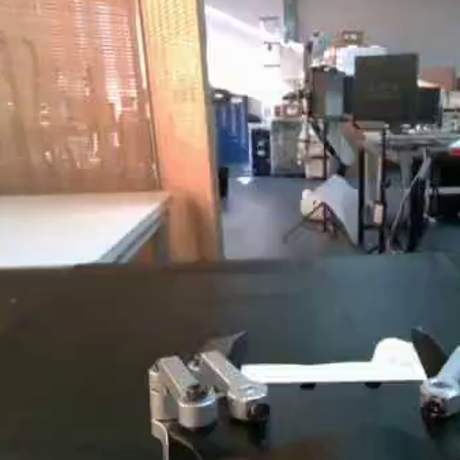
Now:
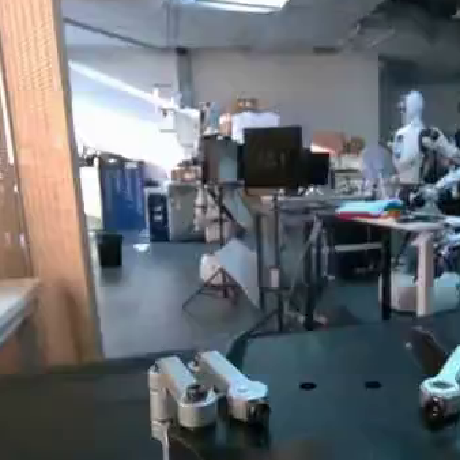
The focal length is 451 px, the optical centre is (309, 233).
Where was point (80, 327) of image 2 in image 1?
[207, 239]
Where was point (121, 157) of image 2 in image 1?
[227, 92]
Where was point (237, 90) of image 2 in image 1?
[343, 22]
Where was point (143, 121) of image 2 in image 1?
[248, 56]
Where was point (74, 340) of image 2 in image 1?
[197, 248]
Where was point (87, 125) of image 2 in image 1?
hidden
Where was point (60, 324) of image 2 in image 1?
[188, 236]
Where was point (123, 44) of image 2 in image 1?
out of view
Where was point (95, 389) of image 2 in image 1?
[240, 283]
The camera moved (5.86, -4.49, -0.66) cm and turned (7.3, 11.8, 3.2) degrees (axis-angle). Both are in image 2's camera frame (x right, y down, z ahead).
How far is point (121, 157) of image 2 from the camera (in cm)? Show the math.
In image 1: (227, 92)
Lens distortion: small
With the camera's turn undone = (227, 92) rotated by (-7.3, -11.8, -3.2) degrees = (123, 154)
Disparity in y = 154 - 157 = -3 px, too small to triangulate
Depth by eye ≈ 663.6 cm
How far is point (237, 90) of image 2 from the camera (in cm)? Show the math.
In image 1: (343, 22)
Lens distortion: small
With the camera's turn undone = (343, 22) rotated by (-7.3, -11.8, -3.2) degrees = (240, 88)
Disparity in x = 240 - 237 = 3 px, too small to triangulate
Depth by eye ≈ 673.8 cm
